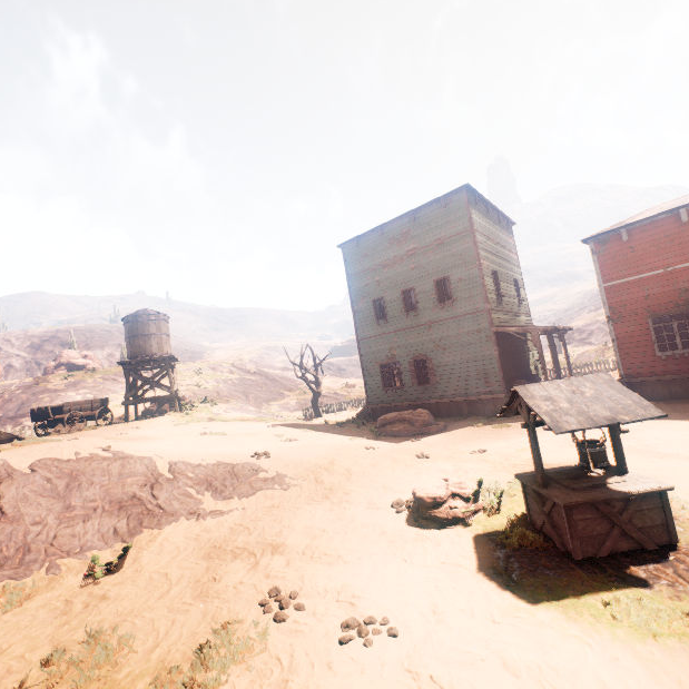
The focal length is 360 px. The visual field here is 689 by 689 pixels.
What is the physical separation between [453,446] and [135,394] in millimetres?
19896

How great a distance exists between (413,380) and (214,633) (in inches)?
631

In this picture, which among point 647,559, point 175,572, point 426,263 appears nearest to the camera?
point 647,559

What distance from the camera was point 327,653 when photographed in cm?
395

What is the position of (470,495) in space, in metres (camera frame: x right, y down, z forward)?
(2.38, 2.86, 6.79)

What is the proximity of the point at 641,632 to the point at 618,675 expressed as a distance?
63cm

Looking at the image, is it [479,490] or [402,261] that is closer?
[479,490]

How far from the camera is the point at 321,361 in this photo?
29208 mm

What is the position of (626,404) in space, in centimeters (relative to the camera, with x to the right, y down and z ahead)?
(392, 83, 498)

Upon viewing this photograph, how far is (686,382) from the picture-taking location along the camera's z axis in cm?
1350

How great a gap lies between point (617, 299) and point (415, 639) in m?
16.0

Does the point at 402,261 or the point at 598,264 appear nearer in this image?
the point at 598,264

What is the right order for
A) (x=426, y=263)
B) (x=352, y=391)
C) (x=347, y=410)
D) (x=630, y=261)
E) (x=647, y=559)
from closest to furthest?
(x=647, y=559), (x=630, y=261), (x=426, y=263), (x=347, y=410), (x=352, y=391)

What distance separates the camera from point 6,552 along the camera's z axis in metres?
7.04

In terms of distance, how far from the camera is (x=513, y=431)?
513 inches

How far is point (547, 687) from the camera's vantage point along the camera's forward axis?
3160mm

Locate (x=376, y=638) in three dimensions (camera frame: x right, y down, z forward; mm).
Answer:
(363, 3296, 4031)

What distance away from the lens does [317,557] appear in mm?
6085

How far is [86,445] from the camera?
9.77 m

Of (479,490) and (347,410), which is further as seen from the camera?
(347,410)

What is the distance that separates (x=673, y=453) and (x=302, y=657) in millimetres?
8939

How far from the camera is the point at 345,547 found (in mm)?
6337

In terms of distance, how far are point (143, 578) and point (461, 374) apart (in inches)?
594
